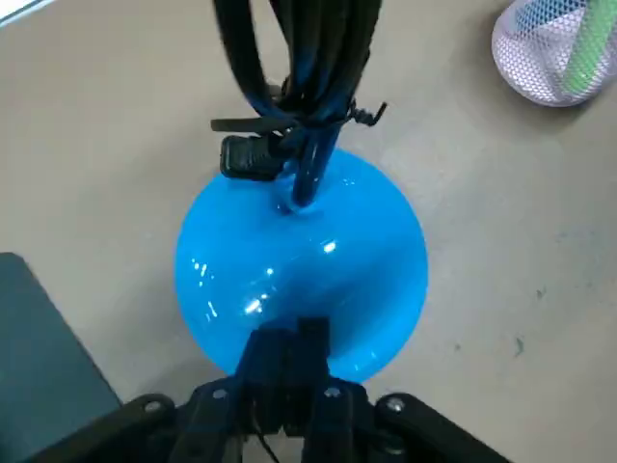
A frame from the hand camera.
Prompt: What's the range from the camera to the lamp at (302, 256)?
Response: The depth of the lamp at (302, 256) is 206 millimeters.

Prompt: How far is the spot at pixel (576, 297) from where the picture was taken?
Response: The spot at pixel (576, 297) lies at roughly 223 millimeters from the camera.

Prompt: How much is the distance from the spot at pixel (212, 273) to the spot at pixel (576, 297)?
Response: The actual distance between the spot at pixel (212, 273) and the spot at pixel (576, 297) is close to 215 millimeters.

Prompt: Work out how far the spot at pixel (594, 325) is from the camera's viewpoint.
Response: Measured from the camera, the spot at pixel (594, 325) is 221 millimeters away.

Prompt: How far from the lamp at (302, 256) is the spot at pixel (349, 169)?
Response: Measured point to point, the spot at pixel (349, 169) and the lamp at (302, 256) are 56 millimeters apart.

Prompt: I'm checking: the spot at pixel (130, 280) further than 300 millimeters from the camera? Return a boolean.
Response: false

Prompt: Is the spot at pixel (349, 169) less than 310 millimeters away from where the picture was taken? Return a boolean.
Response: true

